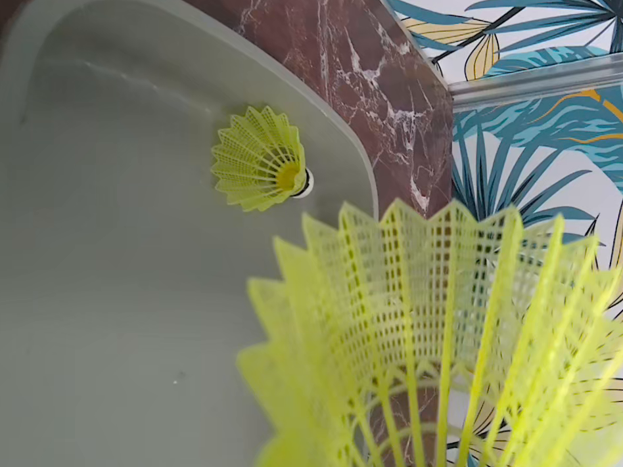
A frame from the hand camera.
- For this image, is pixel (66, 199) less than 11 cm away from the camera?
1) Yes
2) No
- 2)
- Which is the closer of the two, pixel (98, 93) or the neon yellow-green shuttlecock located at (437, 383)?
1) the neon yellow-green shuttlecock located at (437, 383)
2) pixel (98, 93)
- 1)
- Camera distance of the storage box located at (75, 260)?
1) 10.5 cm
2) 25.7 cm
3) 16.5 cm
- 2)
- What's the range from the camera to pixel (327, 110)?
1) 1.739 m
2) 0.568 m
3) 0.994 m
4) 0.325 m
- 4)
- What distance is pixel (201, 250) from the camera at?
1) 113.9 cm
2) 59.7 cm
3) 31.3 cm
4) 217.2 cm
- 3)
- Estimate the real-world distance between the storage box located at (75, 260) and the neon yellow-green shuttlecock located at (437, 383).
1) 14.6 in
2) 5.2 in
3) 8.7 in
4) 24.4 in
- 3)
